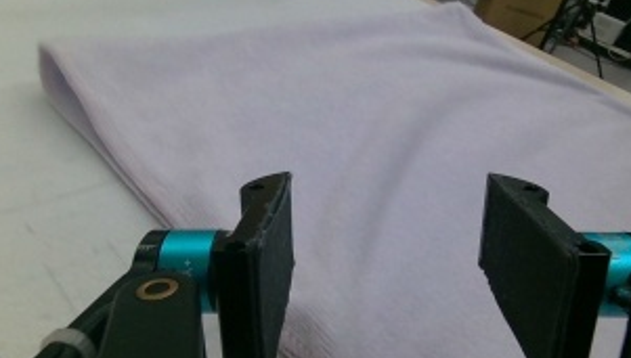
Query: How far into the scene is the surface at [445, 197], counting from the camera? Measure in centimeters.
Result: roughly 22.2 centimeters
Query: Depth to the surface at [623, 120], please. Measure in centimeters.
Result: roughly 35.7 centimeters
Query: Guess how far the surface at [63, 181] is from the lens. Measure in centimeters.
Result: roughly 18.1 centimeters
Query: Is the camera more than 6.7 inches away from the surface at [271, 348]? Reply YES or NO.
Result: NO
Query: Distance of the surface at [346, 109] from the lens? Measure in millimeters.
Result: roughly 272 millimeters
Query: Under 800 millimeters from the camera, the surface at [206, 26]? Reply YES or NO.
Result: YES
